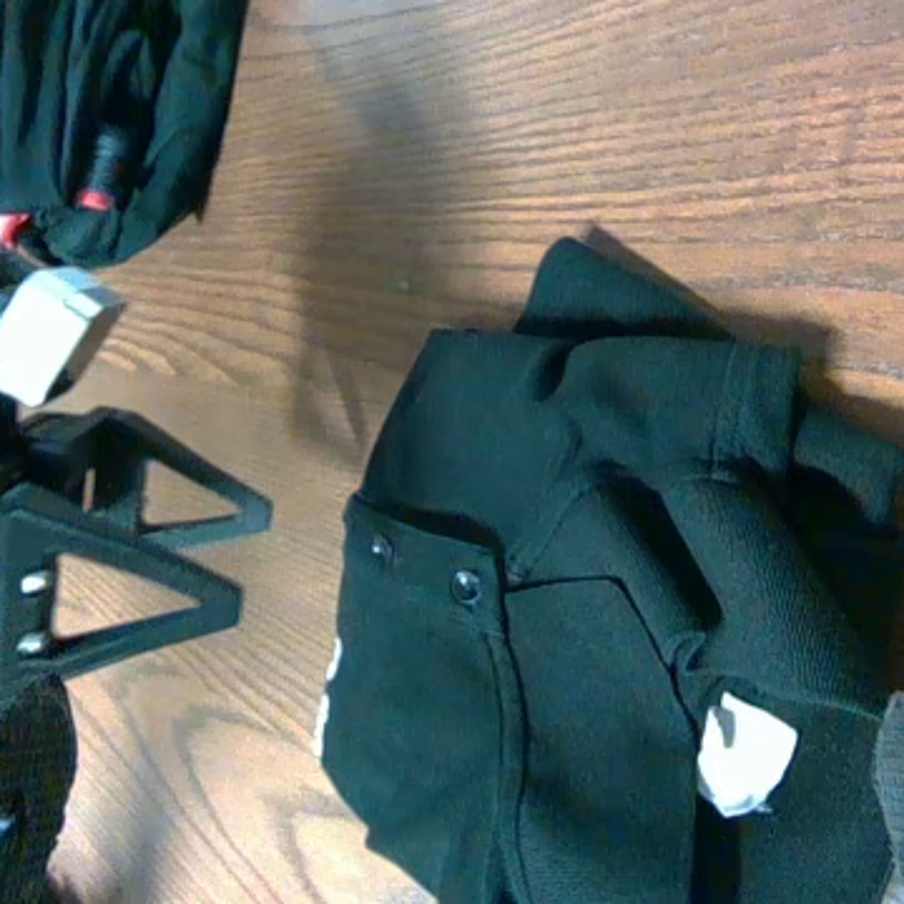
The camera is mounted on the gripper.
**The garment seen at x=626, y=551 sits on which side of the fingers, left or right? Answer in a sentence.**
Relative to the gripper, the garment seen at x=626, y=551 is on the right.

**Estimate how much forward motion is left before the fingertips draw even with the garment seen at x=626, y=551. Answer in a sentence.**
To be level with the garment seen at x=626, y=551, the gripper must still advance 141 mm.

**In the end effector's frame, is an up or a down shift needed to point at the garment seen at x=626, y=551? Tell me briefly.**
Go down.

